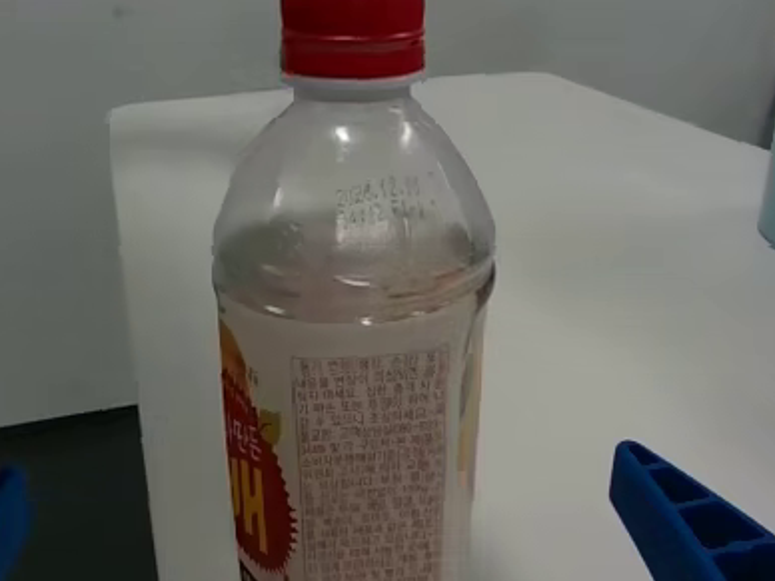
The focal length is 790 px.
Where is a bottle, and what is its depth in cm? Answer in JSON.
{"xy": [352, 406], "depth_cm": 17.2}
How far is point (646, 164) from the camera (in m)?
0.705
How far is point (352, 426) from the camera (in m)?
0.175
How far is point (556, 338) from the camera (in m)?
0.425
